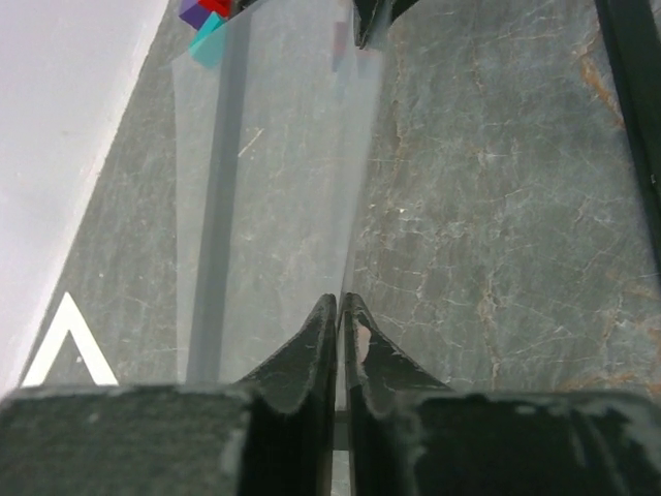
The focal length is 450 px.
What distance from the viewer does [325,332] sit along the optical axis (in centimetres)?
10.7

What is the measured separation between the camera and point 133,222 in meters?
0.518

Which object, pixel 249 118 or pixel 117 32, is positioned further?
pixel 117 32

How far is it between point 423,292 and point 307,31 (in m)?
0.273

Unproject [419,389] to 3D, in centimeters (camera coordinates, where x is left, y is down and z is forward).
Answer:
(-1.5, 2.3, 7.2)

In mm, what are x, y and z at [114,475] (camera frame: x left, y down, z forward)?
(15, 15, 31)

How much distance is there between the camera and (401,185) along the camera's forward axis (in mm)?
286

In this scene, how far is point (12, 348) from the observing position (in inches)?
24.74

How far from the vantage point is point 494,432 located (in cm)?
3.1

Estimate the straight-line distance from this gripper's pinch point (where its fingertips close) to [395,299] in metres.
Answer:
0.123

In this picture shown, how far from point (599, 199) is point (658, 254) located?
1.44 inches

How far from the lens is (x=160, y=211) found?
0.484 metres

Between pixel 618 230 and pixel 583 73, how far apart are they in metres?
0.089

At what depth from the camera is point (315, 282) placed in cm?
31.1

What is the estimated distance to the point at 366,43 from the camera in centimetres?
23.8

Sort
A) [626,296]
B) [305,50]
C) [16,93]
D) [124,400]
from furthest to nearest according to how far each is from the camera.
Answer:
[16,93] → [305,50] → [626,296] → [124,400]

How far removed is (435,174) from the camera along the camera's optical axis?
272mm

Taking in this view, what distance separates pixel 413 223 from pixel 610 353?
0.125m

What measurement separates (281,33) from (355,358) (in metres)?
0.407

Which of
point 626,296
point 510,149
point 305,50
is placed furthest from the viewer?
point 305,50

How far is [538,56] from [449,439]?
27.2 cm

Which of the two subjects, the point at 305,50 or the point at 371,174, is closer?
the point at 371,174

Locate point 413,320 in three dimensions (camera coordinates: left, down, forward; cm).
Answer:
(-4.8, 4.2, 25.4)

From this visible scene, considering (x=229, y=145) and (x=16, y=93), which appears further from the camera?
(x=16, y=93)

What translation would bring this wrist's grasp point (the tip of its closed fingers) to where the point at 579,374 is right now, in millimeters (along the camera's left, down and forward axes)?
(-108, 37, 44)

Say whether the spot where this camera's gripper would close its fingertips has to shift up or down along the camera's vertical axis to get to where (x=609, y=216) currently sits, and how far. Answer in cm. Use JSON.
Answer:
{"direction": "up", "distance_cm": 3.4}

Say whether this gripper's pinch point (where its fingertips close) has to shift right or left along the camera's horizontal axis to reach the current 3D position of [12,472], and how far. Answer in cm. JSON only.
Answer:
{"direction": "left", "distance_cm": 2.5}
